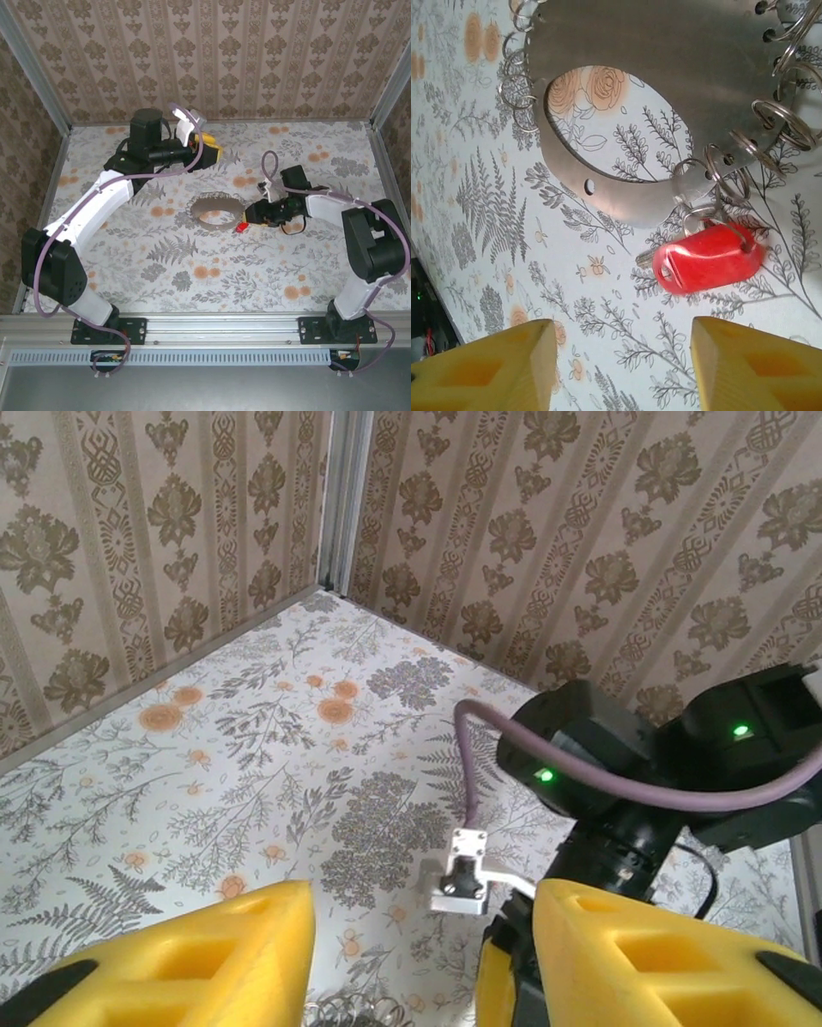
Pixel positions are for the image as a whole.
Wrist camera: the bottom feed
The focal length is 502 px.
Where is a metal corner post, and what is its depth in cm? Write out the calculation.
Location: (341, 495)
Edge pixels: (324, 499), (360, 503)
Size in pixels = √((360 − 324)² + (503 − 499)²) = 36 px
True size ≈ 5.4 cm
Depth = focal length × true size / size in pixels = 502 × 5.4 / 36 = 75.3 cm
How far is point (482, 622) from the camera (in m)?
0.757
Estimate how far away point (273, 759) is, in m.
0.505
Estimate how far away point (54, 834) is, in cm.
39.9
